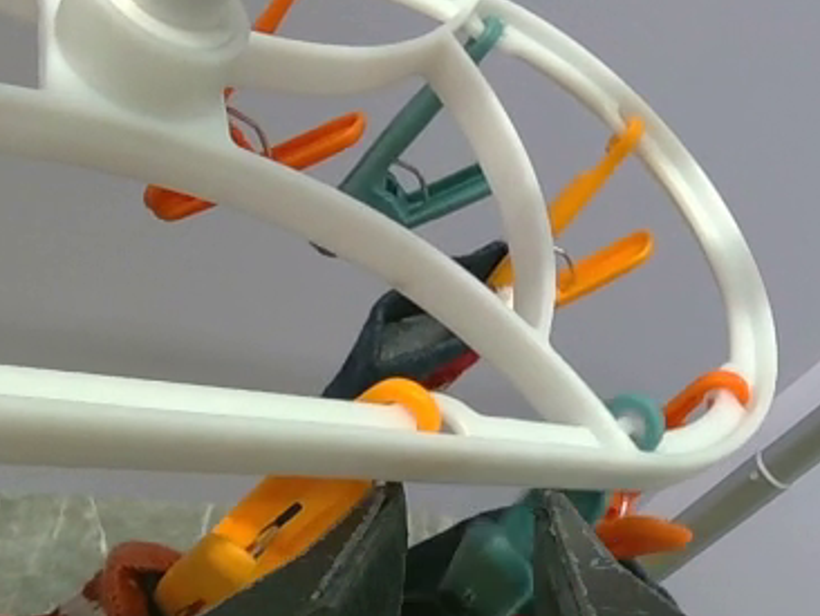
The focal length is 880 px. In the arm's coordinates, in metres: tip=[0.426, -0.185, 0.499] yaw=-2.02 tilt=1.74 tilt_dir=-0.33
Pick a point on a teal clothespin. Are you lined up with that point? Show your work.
Teal clothespin: pixel (489, 576)
Going straight down, the gripper lands at: (468, 508)
Offset right in the picture ~ 0.021 m
Offset up in the picture ~ 0.012 m, after correcting for the viewing angle (in raw pixels, the point is below the landing spot)
Picture right, in the arm's axes = (cos(yaw), sin(yaw)) = (cos(-2.02), sin(-2.02)) = (-0.434, -0.901)
Picture up, in the arm's axes = (-sin(yaw), cos(yaw)) = (0.901, -0.434)
Move = offset right * picture right + offset up * picture up = 0.021 * (-0.434, -0.901) + 0.012 * (0.901, -0.434) = (0.002, -0.024) m
Target = tip + move = (0.426, -0.185) + (0.002, -0.024) = (0.428, -0.209) m
Length of the move = sqrt(0.002**2 + (-0.024)**2) = 0.024 m
Lined up (within 0.02 m)? 0.024 >= 0.02, so no
